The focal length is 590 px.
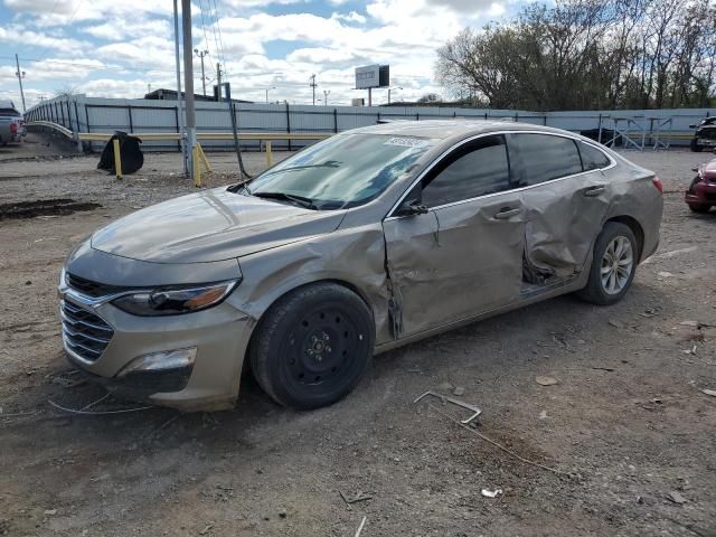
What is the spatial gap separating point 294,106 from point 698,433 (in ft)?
107

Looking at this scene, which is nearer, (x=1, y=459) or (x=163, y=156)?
(x=1, y=459)

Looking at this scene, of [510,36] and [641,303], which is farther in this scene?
[510,36]

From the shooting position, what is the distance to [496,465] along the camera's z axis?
9.76 feet

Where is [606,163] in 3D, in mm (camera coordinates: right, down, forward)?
(2161, -908, 5148)

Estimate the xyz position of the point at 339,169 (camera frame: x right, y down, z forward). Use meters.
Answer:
(-0.13, -0.69, 4.11)

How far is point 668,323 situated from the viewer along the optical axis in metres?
4.89

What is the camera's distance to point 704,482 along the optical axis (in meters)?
2.84

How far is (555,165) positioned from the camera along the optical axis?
471 cm

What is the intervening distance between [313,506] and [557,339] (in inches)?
104

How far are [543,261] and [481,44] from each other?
51.5m

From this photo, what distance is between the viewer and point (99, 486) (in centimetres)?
280

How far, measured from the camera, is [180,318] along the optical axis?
293 cm

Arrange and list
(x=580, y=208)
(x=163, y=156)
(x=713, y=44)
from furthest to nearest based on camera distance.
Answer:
1. (x=713, y=44)
2. (x=163, y=156)
3. (x=580, y=208)

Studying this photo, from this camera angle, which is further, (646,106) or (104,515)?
(646,106)

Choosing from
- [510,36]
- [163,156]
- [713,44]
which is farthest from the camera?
[510,36]

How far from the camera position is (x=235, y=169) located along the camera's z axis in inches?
709

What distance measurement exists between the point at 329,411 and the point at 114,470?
3.84 feet

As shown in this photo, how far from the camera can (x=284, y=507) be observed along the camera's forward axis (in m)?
2.67

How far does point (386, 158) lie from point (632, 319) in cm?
260

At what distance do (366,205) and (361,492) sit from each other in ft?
5.42

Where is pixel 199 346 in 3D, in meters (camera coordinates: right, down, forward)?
(-0.79, 0.39, 2.95)

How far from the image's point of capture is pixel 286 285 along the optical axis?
124 inches
